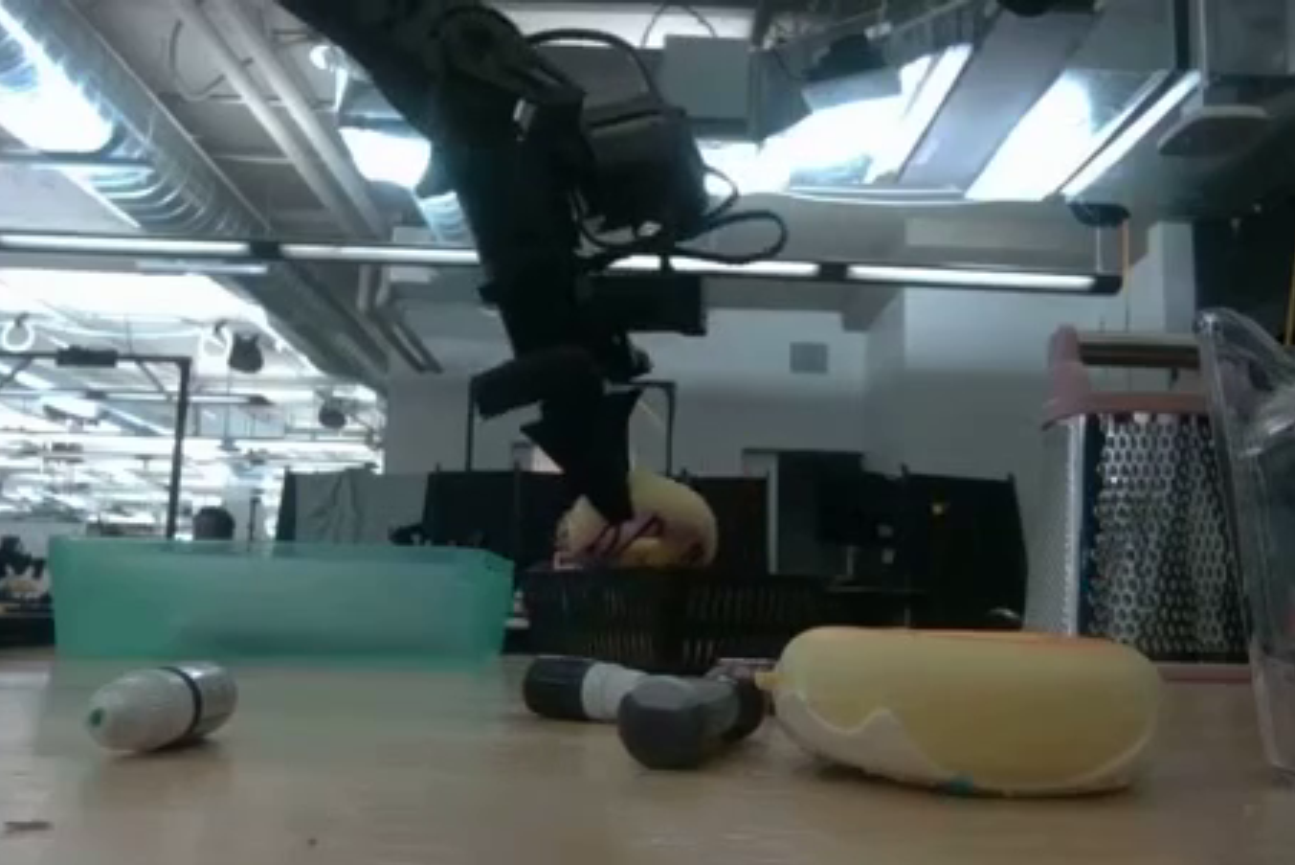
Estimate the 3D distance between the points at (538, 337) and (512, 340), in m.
0.020
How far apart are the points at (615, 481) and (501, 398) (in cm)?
10.2
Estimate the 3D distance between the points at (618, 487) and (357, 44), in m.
0.270
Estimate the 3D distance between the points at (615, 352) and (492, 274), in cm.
10.0
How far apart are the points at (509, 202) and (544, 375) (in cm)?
11.4
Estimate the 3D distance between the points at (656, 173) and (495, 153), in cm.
8.8
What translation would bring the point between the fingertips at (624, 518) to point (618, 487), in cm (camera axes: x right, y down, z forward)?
-0.3, -1.7, -1.4
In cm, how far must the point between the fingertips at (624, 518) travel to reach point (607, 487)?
2.4
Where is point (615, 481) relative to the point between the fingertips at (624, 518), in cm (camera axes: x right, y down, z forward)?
-0.4, -2.1, -1.6
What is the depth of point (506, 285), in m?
0.494
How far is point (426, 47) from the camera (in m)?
0.471
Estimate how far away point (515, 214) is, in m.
0.484
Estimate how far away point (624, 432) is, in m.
0.533
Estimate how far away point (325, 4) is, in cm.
47.4
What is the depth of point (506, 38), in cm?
47.8
